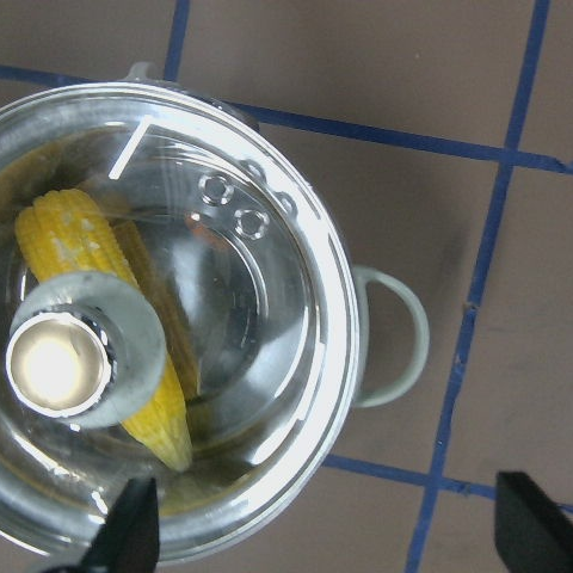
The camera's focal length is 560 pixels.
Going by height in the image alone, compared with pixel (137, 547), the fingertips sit higher.
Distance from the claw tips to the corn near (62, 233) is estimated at 22cm.
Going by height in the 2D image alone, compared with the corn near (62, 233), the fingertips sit lower.
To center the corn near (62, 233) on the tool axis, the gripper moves 14cm to the left and 7cm up.
